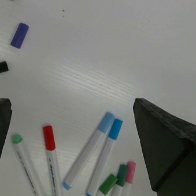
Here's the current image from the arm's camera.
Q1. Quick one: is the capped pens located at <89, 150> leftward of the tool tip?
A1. no

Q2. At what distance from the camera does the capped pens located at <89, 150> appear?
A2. About 321 millimeters from the camera.

